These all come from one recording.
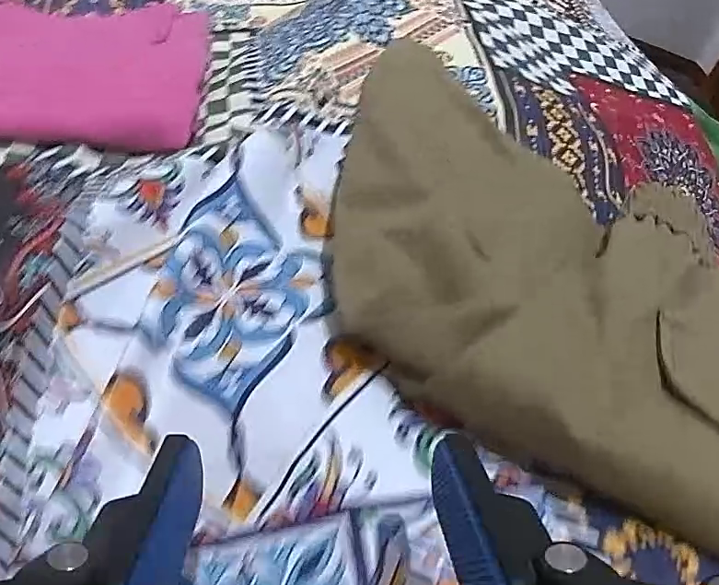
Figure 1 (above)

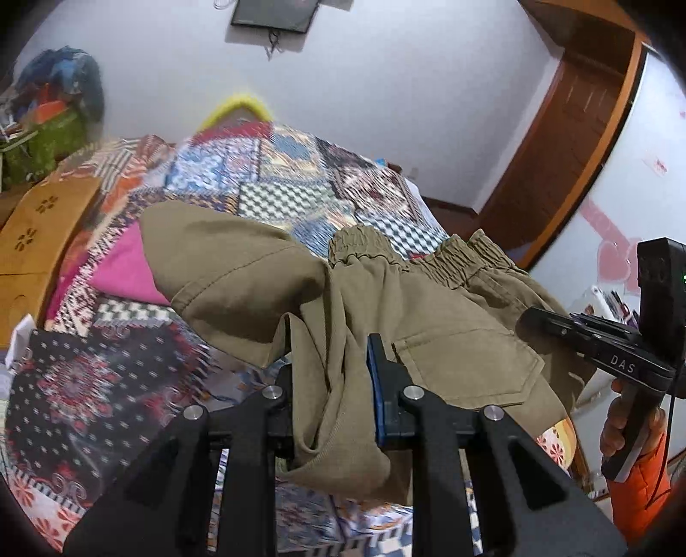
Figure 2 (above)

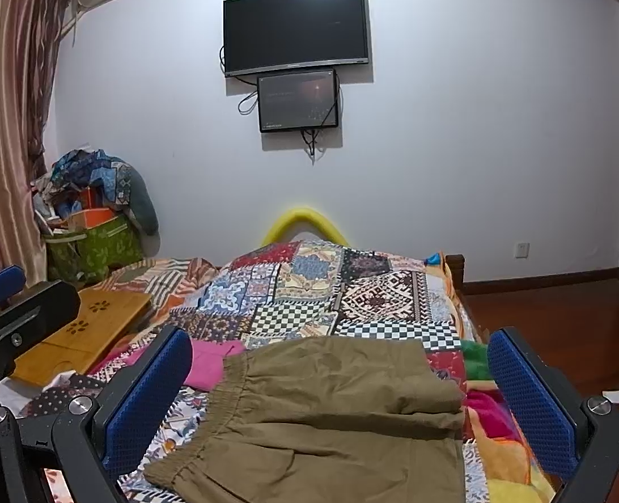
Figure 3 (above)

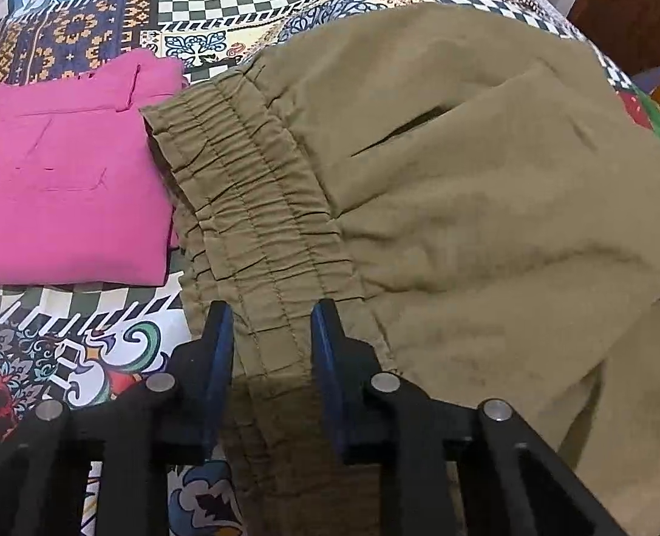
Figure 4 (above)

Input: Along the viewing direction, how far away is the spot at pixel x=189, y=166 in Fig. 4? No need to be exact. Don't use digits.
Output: one hundred thirty-one millimetres
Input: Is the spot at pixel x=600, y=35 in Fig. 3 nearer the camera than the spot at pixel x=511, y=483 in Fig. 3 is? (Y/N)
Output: N
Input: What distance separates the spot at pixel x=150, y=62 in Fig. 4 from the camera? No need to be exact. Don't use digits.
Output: one hundred ninety-six millimetres
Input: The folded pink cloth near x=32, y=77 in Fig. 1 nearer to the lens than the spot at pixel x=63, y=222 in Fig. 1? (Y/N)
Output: N
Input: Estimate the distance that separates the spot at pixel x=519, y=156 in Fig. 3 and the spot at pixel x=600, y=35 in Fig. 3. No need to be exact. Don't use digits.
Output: one thousand forty-one millimetres
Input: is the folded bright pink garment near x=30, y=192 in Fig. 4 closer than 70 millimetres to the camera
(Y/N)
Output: N
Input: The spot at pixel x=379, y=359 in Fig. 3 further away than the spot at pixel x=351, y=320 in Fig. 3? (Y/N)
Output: N
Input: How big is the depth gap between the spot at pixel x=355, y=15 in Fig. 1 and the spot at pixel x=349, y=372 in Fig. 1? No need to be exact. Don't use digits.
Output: one hundred forty-four millimetres
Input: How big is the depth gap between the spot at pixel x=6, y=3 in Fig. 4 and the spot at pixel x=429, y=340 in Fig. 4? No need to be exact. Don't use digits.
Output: one hundred seven millimetres
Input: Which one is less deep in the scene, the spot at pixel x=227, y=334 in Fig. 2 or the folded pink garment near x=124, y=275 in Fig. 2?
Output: the spot at pixel x=227, y=334 in Fig. 2
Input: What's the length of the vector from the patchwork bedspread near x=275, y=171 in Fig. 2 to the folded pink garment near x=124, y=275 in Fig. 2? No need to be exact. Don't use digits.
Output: four hundred four millimetres
